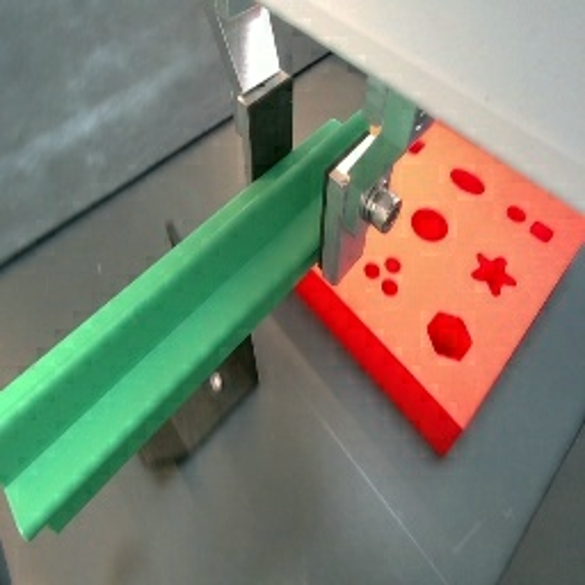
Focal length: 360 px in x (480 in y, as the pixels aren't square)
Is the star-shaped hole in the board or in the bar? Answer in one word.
Board
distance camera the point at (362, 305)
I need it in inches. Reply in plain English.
About 12.1 inches.
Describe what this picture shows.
A metal gripper holds a long, grooved green bar above a grey surface, beside a red board with holes of various shapes.
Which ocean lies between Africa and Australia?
The Indian Ocean lies between Africa and Australia.
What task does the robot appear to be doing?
It seems to be holding a long green piece near a red board with shaped holes, perhaps to insert it into one of them.
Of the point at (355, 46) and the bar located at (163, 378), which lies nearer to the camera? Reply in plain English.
I'd say the point at (355, 46).
